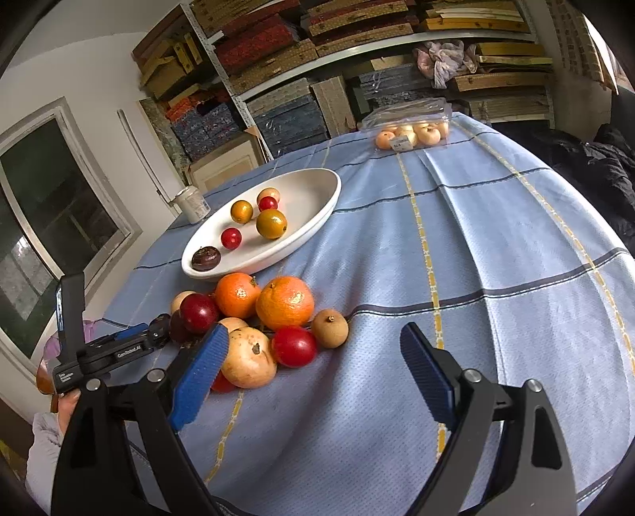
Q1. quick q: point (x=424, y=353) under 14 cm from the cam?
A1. yes

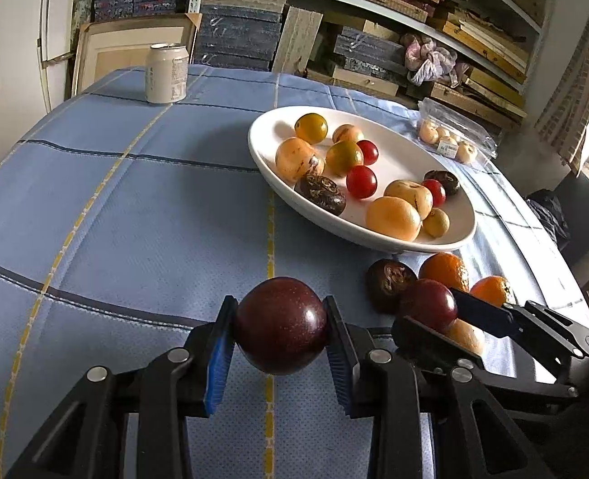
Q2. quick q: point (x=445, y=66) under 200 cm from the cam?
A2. yes

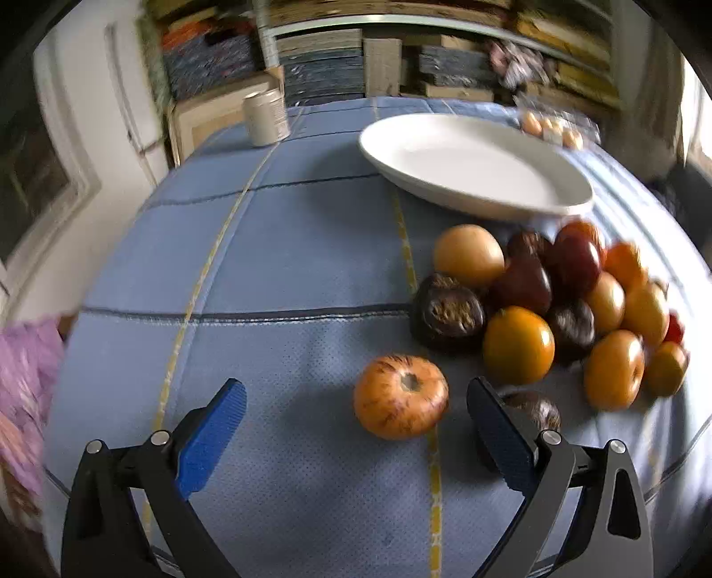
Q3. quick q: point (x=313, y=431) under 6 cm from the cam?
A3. no

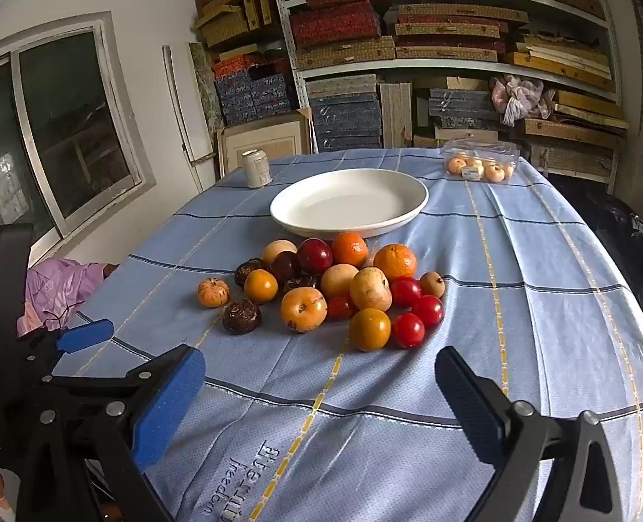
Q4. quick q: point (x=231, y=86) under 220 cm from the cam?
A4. yes

